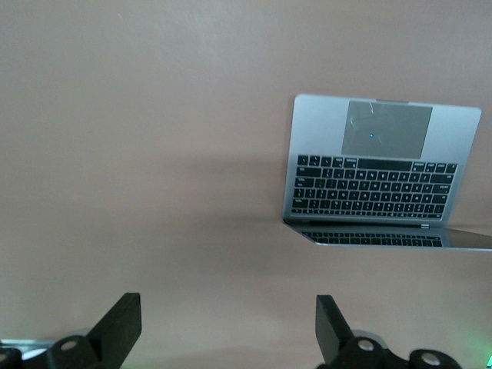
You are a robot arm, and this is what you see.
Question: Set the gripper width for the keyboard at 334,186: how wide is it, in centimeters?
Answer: That'd be about 10.1 centimeters.

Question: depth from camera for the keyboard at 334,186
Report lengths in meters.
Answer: The depth is 0.494 meters.

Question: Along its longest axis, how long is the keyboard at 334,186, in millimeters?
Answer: It's 272 millimeters long.

